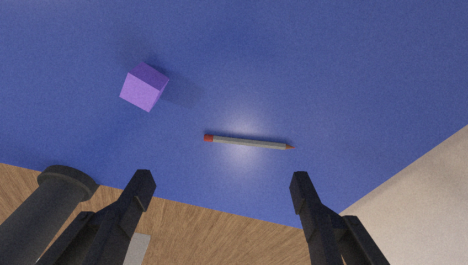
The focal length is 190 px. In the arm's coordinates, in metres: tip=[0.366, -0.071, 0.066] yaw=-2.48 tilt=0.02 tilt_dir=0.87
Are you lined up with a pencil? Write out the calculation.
Pencil: pixel (246, 142)
Going straight down, the gripper lands at: (231, 94)
Error right in the image ≈ 0.022 m
Error up in the image ≈ -0.070 m
Image right, in the arm's axes = (cos(yaw), sin(yaw)) = (cos(-2.48), sin(-2.48)) = (-0.789, -0.614)
Image up, in the arm's axes = (-sin(yaw), cos(yaw)) = (0.614, -0.789)
Move = error right × image right + error up × image up = 0.022 × (-0.789, -0.614) + (-0.070) × (0.614, -0.789) = (-0.060, 0.042) m
Target = tip + move = (0.366, -0.071) + (-0.060, 0.042) = (0.306, -0.029) m
Length of the move = √((-0.060)² + 0.042²) = 0.073 m
Lined up (within 0.02 m)? 0.073 ≥ 0.02, so no
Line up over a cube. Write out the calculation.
Cube: pixel (143, 86)
Going straight down, the gripper lands at: (231, 94)
Error right in the image ≈ -0.088 m
Error up in the image ≈ 0.024 m
Image right, in the arm's axes = (cos(yaw), sin(yaw)) = (cos(-2.48), sin(-2.48)) = (-0.789, -0.614)
Image up, in the arm's axes = (-sin(yaw), cos(yaw)) = (0.614, -0.789)
Move = error right × image right + error up × image up = -0.088 × (-0.789, -0.614) + 0.024 × (0.614, -0.789) = (0.084, 0.035) m
Target = tip + move = (0.366, -0.071) + (0.084, 0.035) = (0.450, -0.036) m
Length of the move = √(0.084² + 0.035²) = 0.091 m
Lined up before the move (within 0.02 m)? 0.091 ≥ 0.02, so no
